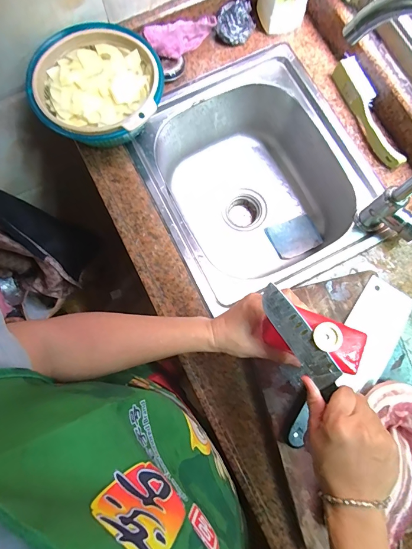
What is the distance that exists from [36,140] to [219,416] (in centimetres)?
73.1

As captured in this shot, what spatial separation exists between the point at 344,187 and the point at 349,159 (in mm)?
148

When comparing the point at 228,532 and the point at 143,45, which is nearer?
the point at 228,532

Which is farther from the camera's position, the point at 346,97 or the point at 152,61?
the point at 346,97

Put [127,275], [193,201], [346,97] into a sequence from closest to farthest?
[346,97]
[193,201]
[127,275]

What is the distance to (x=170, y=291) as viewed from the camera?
1.930ft

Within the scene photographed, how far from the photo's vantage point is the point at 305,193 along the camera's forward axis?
857 mm

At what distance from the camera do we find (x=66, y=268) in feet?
3.11

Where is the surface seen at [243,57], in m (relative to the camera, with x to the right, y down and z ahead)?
(0.077, -0.450, 0.699)

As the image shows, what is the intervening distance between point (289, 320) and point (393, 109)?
19.44 inches

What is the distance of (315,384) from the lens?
0.37 m

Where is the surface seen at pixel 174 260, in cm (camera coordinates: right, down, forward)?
(-5.6, -2.5, 60.4)

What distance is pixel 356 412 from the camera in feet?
1.13

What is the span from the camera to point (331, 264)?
602 mm

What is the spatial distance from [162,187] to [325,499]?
0.54 metres

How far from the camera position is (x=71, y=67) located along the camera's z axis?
0.60m

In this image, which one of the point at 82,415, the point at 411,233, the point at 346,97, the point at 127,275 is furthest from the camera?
the point at 127,275

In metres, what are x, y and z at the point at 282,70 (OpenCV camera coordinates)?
(0.157, -0.417, 0.692)

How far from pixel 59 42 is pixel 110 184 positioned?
25.6 cm

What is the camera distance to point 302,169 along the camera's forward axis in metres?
0.85

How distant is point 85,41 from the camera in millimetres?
602

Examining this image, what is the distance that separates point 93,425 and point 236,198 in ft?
2.23

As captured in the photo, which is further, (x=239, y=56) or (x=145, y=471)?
(x=239, y=56)
